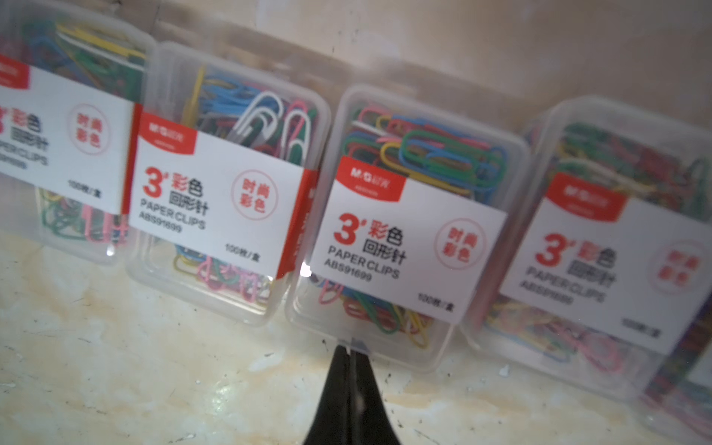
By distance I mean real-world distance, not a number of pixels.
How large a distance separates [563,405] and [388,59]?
14.2 centimetres

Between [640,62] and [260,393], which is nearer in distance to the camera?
[640,62]

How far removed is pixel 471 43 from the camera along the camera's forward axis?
81 millimetres

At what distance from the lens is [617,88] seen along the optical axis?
8.0 centimetres

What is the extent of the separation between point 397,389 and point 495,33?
13.0cm

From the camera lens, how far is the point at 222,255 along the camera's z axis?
0.079m

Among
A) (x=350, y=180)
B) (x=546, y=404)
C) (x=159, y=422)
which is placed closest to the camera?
(x=350, y=180)

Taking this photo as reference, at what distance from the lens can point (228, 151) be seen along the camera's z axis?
7.0cm

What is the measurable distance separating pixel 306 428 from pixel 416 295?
92 mm

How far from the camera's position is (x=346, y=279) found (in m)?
0.077

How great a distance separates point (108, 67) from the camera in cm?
7.0

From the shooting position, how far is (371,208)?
0.069 m

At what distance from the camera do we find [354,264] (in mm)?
75

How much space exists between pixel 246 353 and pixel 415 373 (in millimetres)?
75

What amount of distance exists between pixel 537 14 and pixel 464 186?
0.059 m

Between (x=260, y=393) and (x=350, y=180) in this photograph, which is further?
(x=260, y=393)

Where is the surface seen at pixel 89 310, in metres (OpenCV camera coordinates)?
(-0.126, 0.039, 0.116)

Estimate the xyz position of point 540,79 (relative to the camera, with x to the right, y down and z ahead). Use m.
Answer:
(0.059, -0.043, 0.081)

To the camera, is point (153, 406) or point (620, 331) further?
point (153, 406)

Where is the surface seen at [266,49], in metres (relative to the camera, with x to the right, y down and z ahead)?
(-0.031, -0.056, 0.085)

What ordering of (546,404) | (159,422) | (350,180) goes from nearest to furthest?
(350,180) → (546,404) → (159,422)

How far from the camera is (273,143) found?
70 mm

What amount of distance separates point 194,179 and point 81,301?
10.4 cm
